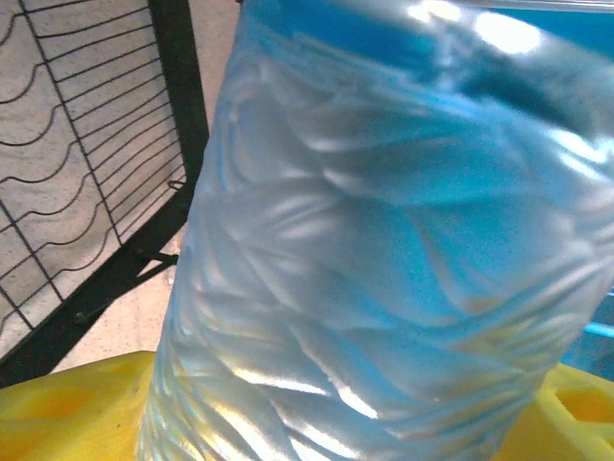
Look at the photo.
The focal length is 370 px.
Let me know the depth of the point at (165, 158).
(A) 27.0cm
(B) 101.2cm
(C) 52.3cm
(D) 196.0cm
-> (C) 52.3cm
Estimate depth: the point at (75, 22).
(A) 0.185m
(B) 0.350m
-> (B) 0.350m
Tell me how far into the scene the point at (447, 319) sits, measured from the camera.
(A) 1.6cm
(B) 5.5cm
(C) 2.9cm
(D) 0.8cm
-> (B) 5.5cm
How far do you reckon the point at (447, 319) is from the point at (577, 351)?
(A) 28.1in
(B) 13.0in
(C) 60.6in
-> (A) 28.1in
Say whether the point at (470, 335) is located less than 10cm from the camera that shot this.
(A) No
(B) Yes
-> (B) Yes
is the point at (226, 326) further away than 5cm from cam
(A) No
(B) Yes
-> (B) Yes
